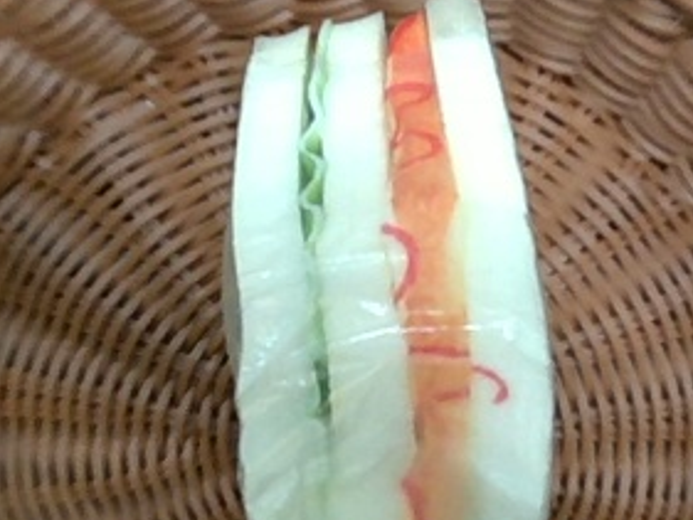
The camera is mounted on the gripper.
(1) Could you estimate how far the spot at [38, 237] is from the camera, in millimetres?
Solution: 258 mm
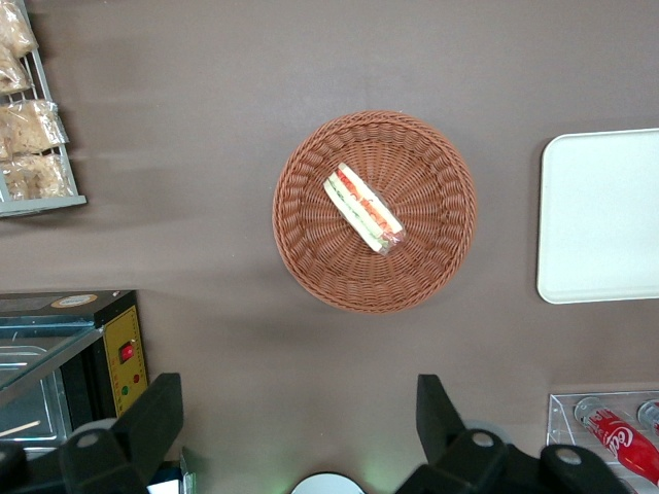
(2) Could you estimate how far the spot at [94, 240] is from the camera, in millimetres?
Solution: 645 mm
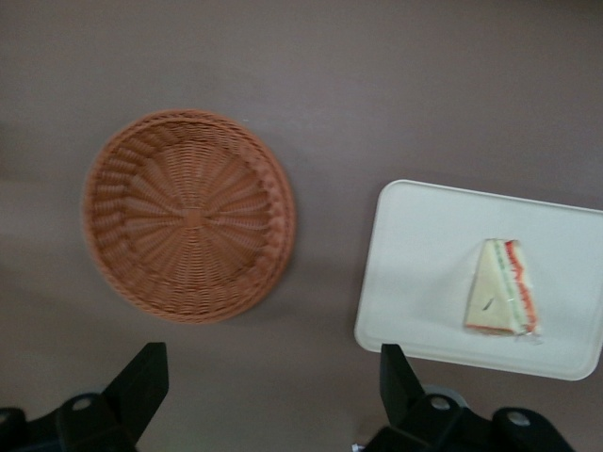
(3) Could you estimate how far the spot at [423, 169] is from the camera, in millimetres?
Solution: 530 mm
